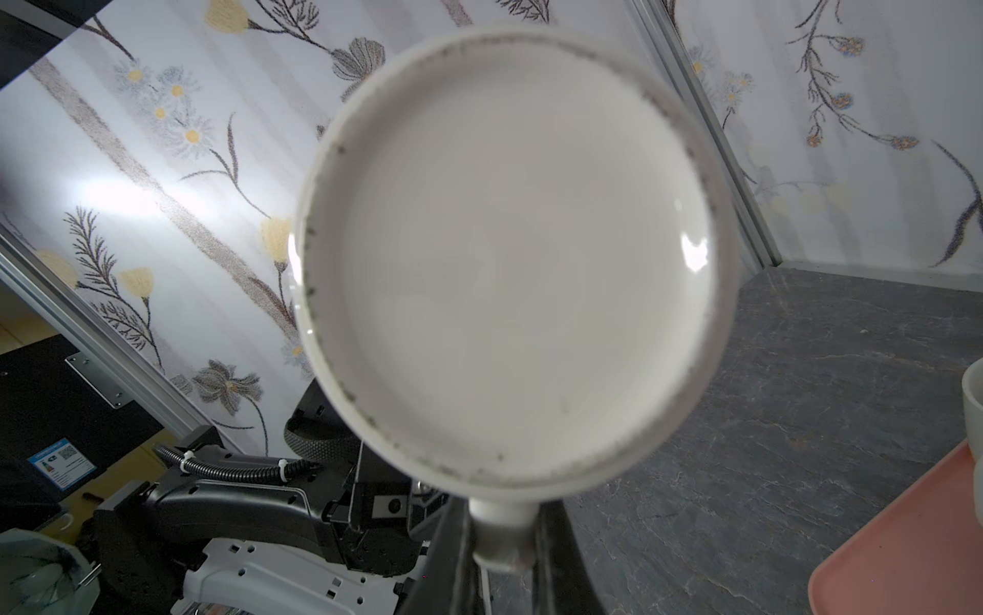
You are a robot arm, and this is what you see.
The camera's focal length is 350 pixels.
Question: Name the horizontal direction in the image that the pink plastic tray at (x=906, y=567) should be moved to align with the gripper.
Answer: left

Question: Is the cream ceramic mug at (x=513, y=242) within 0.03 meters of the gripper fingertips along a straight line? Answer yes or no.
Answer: no

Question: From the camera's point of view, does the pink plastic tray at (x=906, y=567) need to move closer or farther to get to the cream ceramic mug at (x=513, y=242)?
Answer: closer

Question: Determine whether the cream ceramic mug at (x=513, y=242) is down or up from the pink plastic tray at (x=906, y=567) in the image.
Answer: up

